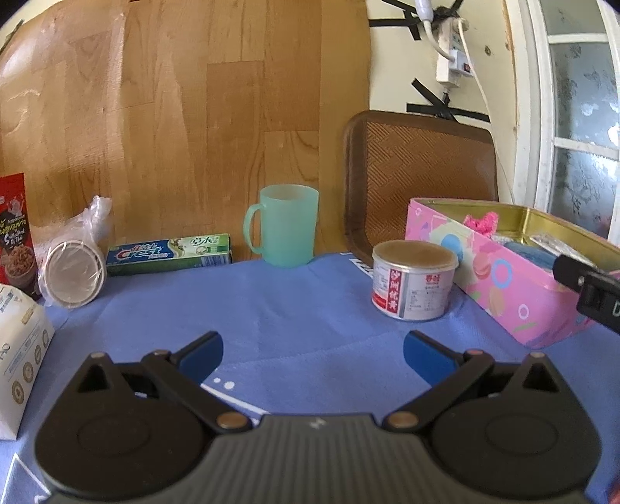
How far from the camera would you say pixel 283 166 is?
43.2 cm

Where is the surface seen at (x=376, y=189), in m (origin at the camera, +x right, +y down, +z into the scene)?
(0.096, -0.124, 0.449)

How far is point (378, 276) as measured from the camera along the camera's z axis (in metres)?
0.26

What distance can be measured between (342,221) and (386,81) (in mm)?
264

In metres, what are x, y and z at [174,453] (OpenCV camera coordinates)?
(-0.029, 0.037, 0.044)

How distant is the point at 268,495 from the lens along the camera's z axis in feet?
0.12

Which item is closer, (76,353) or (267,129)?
(76,353)

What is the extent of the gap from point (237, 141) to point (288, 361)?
1.109ft

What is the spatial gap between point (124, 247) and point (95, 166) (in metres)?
0.15

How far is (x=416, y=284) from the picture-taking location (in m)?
0.24

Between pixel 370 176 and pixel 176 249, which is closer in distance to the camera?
pixel 176 249

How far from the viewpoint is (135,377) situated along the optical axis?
7.6 cm

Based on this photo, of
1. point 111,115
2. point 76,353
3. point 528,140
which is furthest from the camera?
point 528,140

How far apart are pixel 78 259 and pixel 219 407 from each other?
331 millimetres

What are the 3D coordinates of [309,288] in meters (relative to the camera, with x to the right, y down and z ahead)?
(-0.008, 0.024, 0.317)

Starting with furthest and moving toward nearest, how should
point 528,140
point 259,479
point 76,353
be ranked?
point 528,140, point 76,353, point 259,479

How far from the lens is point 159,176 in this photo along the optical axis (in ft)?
1.26

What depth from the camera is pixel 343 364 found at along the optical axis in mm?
201

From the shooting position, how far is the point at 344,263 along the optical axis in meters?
0.39

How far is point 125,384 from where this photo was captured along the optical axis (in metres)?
0.06

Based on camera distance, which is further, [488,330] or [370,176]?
[370,176]

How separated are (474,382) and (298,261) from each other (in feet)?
1.06

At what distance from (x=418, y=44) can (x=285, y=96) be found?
283 millimetres
